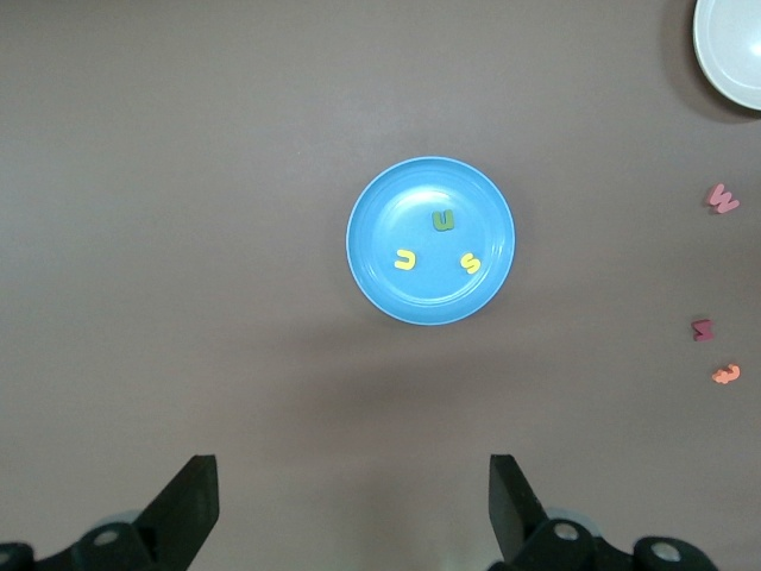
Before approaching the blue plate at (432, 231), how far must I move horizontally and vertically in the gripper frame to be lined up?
It's 0.07 m right and 0.10 m up.
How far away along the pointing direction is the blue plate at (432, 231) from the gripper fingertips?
Still 0.40 m.
